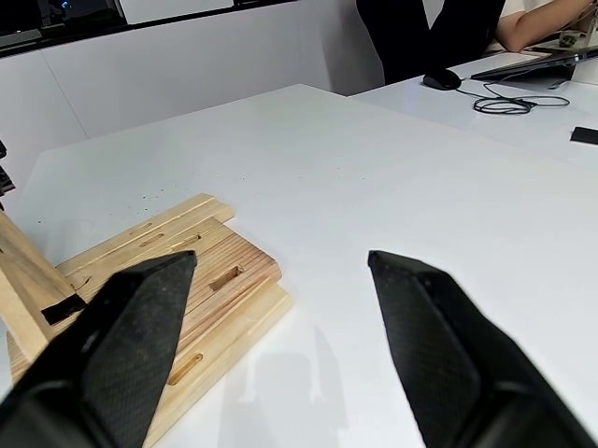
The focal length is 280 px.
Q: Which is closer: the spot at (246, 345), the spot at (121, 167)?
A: the spot at (246, 345)
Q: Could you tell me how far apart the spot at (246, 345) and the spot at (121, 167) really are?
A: 52.1 centimeters
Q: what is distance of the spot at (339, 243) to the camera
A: 33.7 centimeters
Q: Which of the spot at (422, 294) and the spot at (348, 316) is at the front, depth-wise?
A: the spot at (422, 294)
